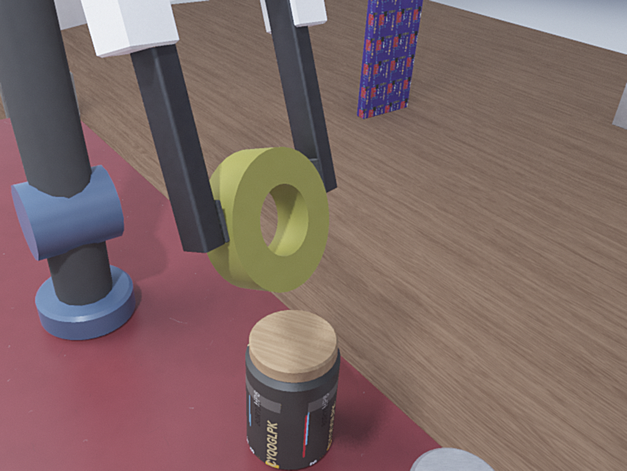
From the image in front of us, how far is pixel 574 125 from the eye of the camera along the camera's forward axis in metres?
3.009

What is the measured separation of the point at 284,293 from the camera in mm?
1757

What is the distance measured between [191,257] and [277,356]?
363 millimetres

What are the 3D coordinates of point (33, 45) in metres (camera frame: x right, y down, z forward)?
(-0.255, -0.173, 0.532)

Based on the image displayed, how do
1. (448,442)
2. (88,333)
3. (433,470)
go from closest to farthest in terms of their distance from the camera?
(433,470) < (88,333) < (448,442)

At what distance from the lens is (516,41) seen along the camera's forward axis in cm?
434.0

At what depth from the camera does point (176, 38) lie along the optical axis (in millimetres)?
208

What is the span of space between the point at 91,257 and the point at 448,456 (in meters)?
0.422

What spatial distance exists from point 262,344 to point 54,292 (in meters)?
0.322

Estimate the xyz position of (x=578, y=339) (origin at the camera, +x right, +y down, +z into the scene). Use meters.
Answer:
(0.750, 0.295, 1.658)

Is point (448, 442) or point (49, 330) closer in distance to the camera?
point (49, 330)

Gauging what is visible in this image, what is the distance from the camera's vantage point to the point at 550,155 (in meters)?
2.694

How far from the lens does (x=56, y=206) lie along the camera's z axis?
59.0cm

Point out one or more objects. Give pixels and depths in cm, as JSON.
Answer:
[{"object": "jar", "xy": [291, 388], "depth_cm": 48.1}]

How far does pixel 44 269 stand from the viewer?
774mm

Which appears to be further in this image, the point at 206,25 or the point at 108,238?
the point at 206,25

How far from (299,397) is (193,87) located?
2926mm

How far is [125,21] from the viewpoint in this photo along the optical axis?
192mm
